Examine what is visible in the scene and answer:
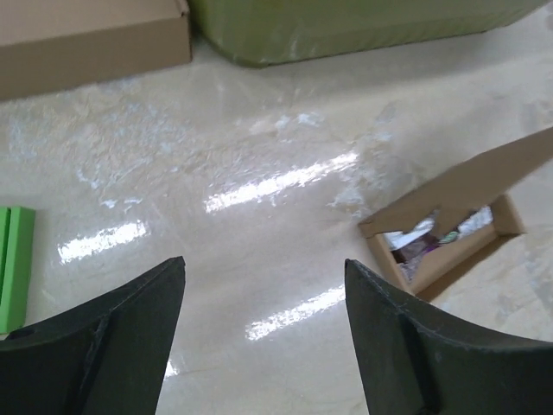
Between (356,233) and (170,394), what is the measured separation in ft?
0.64

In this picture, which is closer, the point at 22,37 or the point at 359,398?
the point at 22,37

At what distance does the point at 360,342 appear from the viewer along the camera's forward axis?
119mm

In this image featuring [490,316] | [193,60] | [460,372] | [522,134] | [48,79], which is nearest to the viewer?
[460,372]

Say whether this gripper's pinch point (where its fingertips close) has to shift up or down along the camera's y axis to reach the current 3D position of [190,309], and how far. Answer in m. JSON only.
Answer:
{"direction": "down", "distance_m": 0.052}

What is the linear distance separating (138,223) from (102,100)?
98mm

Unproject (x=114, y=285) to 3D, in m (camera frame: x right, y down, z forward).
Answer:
(-0.124, 0.056, 0.247)

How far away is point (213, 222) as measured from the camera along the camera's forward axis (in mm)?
268

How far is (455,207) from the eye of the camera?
18.1cm

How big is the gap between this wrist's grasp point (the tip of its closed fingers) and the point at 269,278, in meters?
0.13

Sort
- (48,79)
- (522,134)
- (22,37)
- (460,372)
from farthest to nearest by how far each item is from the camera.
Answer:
(522,134), (48,79), (22,37), (460,372)

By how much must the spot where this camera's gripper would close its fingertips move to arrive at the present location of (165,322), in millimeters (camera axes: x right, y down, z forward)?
(-34, 16, -27)

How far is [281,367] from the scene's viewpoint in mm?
270

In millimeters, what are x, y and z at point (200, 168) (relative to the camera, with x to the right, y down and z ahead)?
(-65, -34, 269)

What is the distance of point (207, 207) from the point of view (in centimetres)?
26.8

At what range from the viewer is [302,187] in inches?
11.30

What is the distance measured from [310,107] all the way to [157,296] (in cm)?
22.7

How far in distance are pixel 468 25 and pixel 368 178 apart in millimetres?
161

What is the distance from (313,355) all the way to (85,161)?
0.771 feet

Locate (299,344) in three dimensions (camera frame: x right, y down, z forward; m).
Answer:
(0.014, 0.110, 0.275)

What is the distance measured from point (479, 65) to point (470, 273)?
0.693 ft

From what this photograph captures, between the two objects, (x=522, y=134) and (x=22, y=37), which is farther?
(x=522, y=134)

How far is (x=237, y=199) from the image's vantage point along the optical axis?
0.27 m

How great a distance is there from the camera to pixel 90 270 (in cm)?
24.5

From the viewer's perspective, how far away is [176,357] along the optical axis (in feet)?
0.83

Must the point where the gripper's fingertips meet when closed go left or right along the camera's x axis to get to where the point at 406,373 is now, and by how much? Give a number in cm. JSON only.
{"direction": "right", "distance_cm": 3.7}

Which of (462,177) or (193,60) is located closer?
(462,177)
